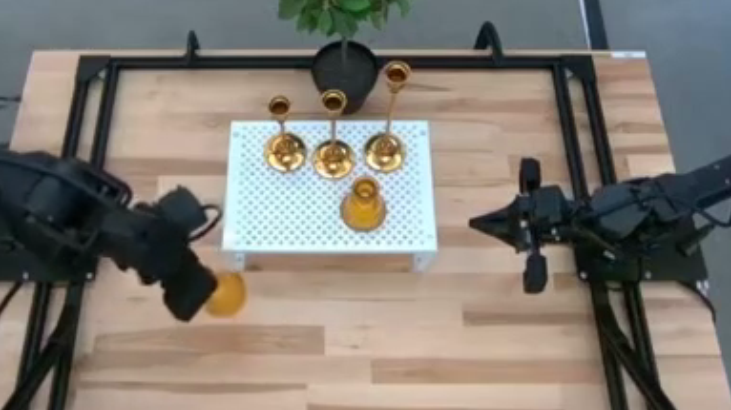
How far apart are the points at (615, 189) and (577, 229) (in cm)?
8.6
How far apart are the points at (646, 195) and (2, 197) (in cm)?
72.8
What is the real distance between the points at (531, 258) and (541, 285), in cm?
3.7
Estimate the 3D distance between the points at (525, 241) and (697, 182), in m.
0.240
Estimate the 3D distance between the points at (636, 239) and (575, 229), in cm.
14.4
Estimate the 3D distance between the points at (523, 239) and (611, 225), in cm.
12.4
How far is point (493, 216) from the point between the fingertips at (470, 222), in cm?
3.4
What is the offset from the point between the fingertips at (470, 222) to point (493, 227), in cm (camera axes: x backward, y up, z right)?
2.3, -0.5, 2.7
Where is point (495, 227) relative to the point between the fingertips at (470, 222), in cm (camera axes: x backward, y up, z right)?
2.5, -0.5, 2.9
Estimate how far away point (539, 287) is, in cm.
81.5
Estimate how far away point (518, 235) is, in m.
0.831
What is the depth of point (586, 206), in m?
0.836
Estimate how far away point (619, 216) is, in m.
0.745
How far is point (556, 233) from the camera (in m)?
0.781
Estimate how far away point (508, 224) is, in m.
0.854
